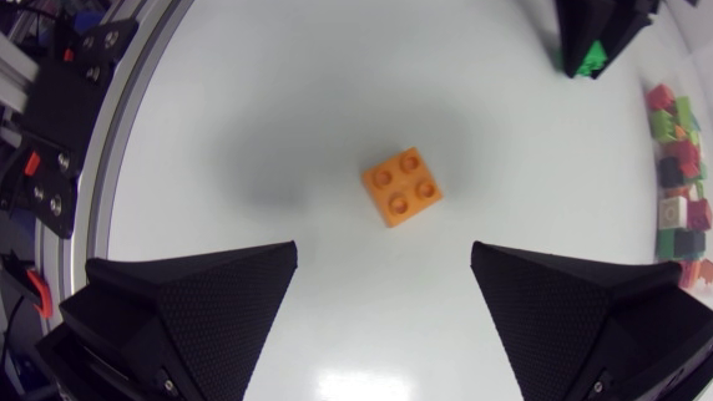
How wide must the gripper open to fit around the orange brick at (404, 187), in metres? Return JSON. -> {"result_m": 0.033}
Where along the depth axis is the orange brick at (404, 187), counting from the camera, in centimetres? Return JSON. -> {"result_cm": 14.5}
